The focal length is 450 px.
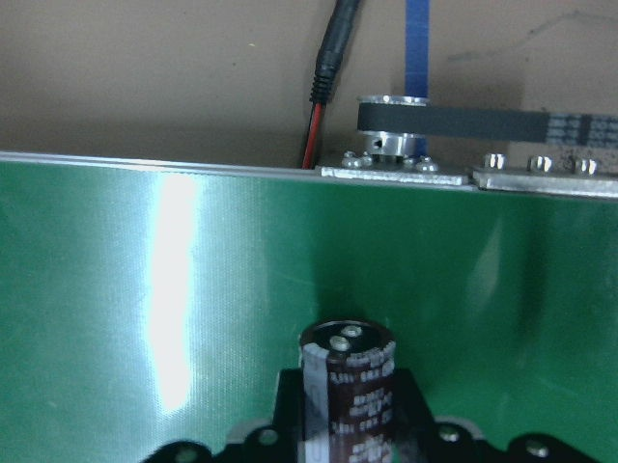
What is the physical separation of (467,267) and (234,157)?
12.2cm

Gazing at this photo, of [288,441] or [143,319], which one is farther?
[143,319]

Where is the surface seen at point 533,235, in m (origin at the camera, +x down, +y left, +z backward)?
(0.002, -0.070, -0.142)

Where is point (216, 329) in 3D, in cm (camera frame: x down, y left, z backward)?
(3.7, 3.6, -16.2)

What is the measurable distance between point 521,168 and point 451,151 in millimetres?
61

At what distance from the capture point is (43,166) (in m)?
0.15

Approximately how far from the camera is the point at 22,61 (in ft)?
0.71

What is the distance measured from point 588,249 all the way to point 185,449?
131mm

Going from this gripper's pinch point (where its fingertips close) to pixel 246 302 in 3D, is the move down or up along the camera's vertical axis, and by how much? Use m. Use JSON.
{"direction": "up", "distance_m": 0.034}

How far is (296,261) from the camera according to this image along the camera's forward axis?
153 mm

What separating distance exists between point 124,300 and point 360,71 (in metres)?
0.14

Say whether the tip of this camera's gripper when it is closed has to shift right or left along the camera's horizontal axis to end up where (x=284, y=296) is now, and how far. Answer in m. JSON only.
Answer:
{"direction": "left", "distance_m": 0.022}

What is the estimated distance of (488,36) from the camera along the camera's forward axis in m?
0.19

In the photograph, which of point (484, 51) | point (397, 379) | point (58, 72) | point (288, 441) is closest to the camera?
point (288, 441)

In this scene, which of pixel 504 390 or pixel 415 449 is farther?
pixel 504 390

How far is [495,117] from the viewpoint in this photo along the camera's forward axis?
0.15 metres

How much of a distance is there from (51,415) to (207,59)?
166 mm

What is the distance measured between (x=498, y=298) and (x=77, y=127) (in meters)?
0.21

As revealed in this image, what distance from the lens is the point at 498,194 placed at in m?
0.14

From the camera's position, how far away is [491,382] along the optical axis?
15.6 centimetres

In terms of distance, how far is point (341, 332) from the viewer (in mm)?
147

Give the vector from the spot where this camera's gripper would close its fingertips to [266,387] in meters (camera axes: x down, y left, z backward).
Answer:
(-0.001, 0.029, -0.006)

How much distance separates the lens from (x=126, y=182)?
0.501ft

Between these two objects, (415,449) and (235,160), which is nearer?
(415,449)

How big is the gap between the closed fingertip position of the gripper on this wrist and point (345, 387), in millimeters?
30

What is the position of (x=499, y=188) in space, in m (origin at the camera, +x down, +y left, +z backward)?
(-0.012, -0.057, -0.138)

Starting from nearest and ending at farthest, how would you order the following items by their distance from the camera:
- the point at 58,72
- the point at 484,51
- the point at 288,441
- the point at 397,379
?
the point at 288,441 → the point at 397,379 → the point at 484,51 → the point at 58,72
